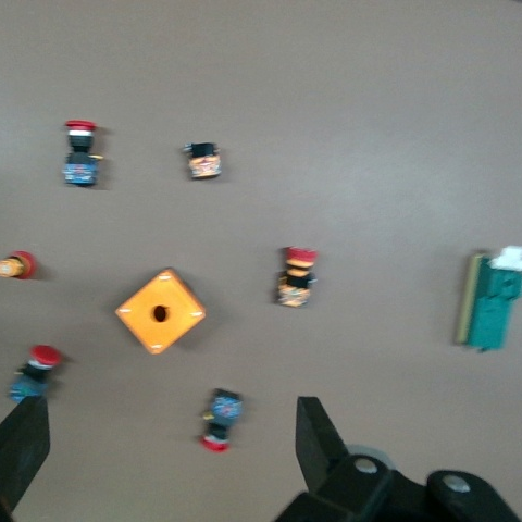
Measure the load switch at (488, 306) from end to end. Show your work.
Physical size ≈ 13.6 cm
Edges: (479, 349), (501, 249)
Size in pixels = sqrt((501 - 479)^2 + (349 - 249)^2) = 102 px
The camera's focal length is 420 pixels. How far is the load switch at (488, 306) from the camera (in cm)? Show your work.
Distance from the camera = focal length * physical size / size in pixels = 420 * 13.6 / 102 = 56.0 cm
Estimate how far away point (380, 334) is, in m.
0.572
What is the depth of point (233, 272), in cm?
56.5
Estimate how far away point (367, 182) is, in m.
0.548
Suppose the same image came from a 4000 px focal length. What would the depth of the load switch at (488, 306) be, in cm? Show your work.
Distance from the camera = focal length * physical size / size in pixels = 4000 * 13.6 / 102 = 533.3 cm
